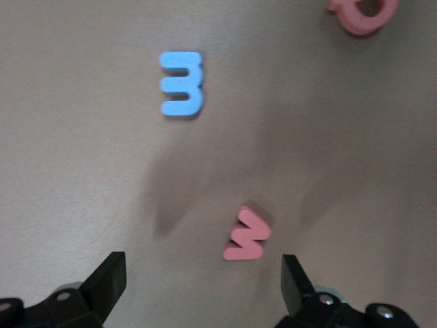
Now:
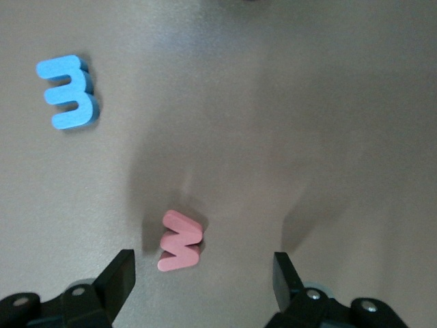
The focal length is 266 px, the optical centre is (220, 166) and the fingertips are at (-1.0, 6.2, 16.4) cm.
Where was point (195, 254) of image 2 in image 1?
[260, 249]
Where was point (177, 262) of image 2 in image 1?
[242, 253]
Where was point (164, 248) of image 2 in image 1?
[233, 239]
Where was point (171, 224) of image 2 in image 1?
[245, 219]
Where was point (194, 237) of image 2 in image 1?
[262, 234]
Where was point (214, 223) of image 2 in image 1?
[279, 225]
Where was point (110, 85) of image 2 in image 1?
[218, 84]
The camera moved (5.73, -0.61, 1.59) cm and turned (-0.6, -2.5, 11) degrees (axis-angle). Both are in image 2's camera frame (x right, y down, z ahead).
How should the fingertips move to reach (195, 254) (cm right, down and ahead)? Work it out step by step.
Same point in image 1: (260, 249)
Lens distortion: small
With the camera's turn undone = (260, 249) rotated by (0.6, 2.5, -11) degrees = (287, 236)
Shift in x = 287 - 195 = 92 px
Pixels from centre = 287 - 220 = 67 px
Depth = (focal length · move right - pixels from centre · move ahead) / shift = (266 · 5.73 - 67 · 1.59) / 92 = (1524.18 - 106.53) / 92 = 1417.65 / 92 = 15.4 cm
Right of the camera = (x - centre x) · depth / focal length = (195 - 220) · 15.4 / 266 = -1.4 cm
Down from the camera = (y - centre y) · depth / focal length = (254 - 166) · 15.4 / 266 = 5.1 cm
From the fingertips = (right, down, depth) - fingertips = (-1.4, 5.1, 15.4) - (-1.0, 6.2, 16.4) = (-0.4, -1.1, -1.0) cm
Would closing now pinch that exact spot? maybe
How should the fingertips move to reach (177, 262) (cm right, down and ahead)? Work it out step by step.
Same point in image 1: (242, 253)
Lens distortion: small
With the camera's turn undone = (242, 253) rotated by (0.6, 2.5, -11) degrees = (270, 244)
Shift in x = 270 - 177 = 93 px
Pixels from centre = 270 - 220 = 50 px
Depth = (focal length · move right - pixels from centre · move ahead) / shift = (266 · 5.73 - 50 · 1.59) / 93 = (1524.18 - 79.5) / 93 = 1444.68 / 93 = 15.5 cm
Right of the camera = (x - centre x) · depth / focal length = (177 - 220) · 15.5 / 266 = -2.5 cm
Down from the camera = (y - centre y) · depth / focal length = (262 - 166) · 15.5 / 266 = 5.6 cm
From the fingertips = (right, down, depth) - fingertips = (-2.5, 5.6, 15.5) - (-1.0, 6.2, 16.4) = (-1.5, -0.6, -0.9) cm
Would closing now pinch that exact spot? yes
